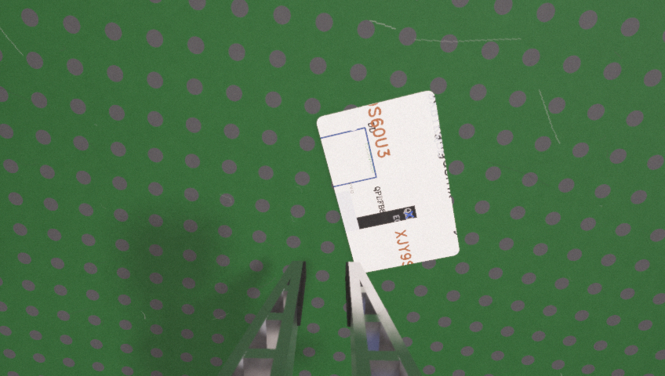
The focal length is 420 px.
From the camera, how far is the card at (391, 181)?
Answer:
20.0 cm
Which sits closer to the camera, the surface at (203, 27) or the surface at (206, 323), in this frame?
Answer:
The surface at (203, 27)
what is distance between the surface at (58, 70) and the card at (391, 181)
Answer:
16.0 cm
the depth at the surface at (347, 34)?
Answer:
17.7 cm
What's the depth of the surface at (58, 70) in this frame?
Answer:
18.7 cm
